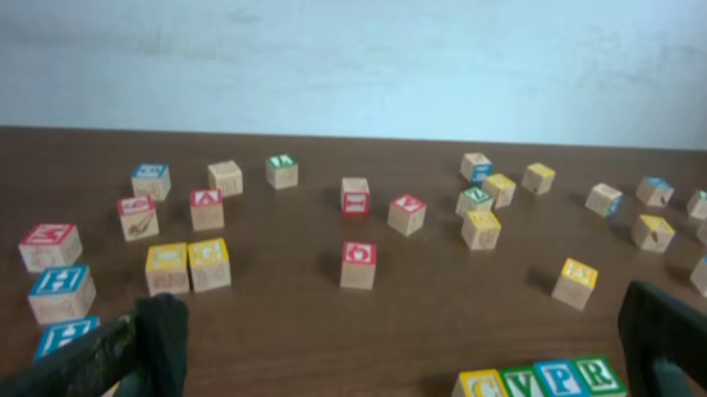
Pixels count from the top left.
Query: From the jaws, how far left or right is the green-faced cube at [280, 165], in cm? Just the number. Positive means left.
Result: +13.7
Query: How far do I need to slide sideways to line up with the yellow cube at [209, 262], in cm? Just the number. Count left as positive.
Result: +15.6
Query: How far in the gripper's pointing direction does the yellow cube at [209, 262] lie beyond the fingertips, in cm? Just the number.
Result: 21.2
Query: How much does the wrist need to advance for the fingertips to be even with the green-faced cube at [280, 165], in cm? Just the number.
Result: 39.2
